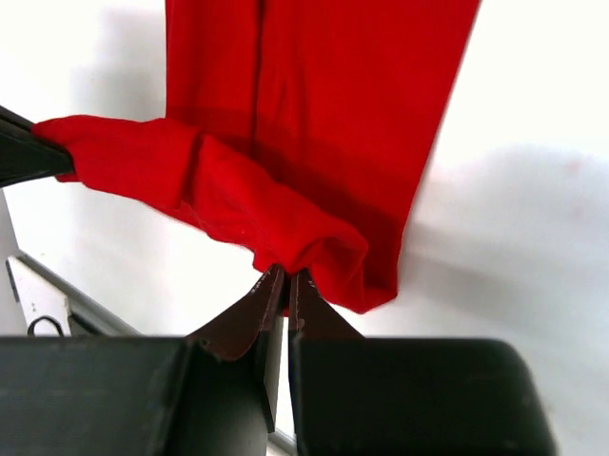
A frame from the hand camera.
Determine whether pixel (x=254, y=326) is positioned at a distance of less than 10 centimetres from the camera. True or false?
True
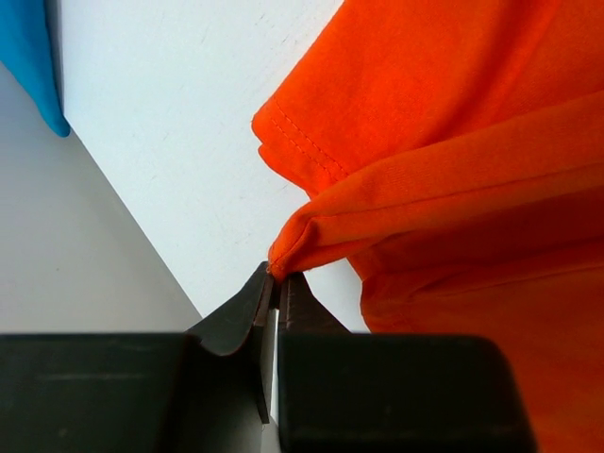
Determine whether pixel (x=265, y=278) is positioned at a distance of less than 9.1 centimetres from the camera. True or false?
False
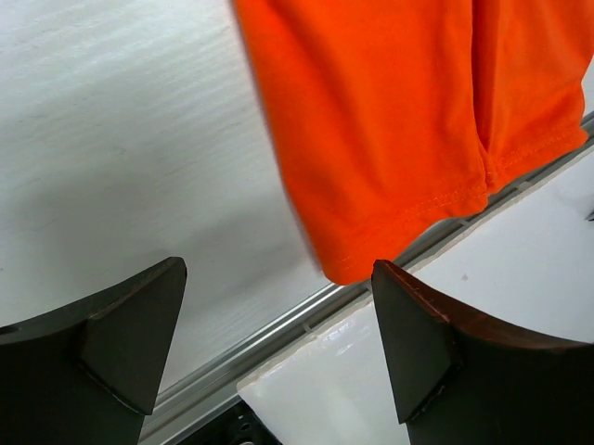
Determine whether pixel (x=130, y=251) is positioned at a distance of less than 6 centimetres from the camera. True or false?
False
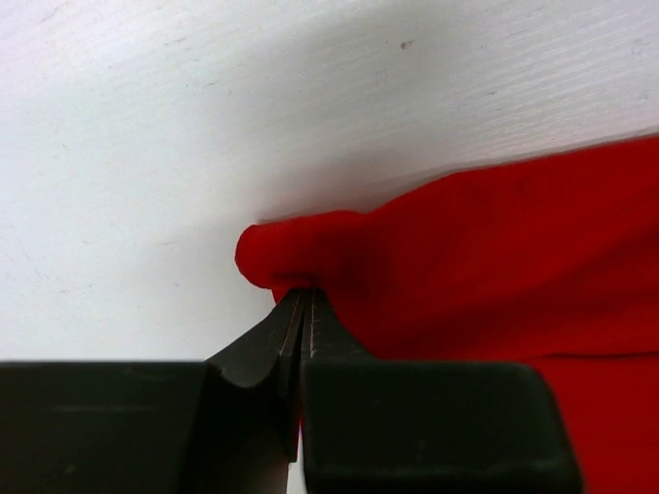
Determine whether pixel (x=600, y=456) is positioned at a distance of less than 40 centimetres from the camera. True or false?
True
